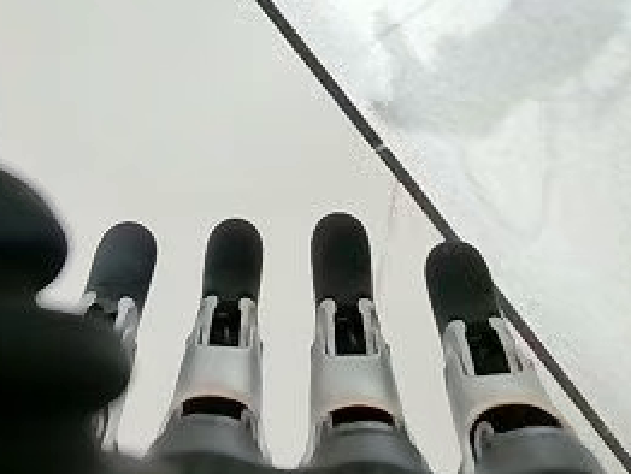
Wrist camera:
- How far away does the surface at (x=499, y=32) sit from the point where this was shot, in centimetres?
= 66.3
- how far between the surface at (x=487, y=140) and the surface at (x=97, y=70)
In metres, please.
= 0.442
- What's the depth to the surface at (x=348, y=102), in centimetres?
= 69.7
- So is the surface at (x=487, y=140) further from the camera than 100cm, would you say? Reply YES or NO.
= NO
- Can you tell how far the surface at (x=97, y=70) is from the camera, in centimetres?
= 36.2
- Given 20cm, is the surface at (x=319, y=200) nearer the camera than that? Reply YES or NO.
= NO
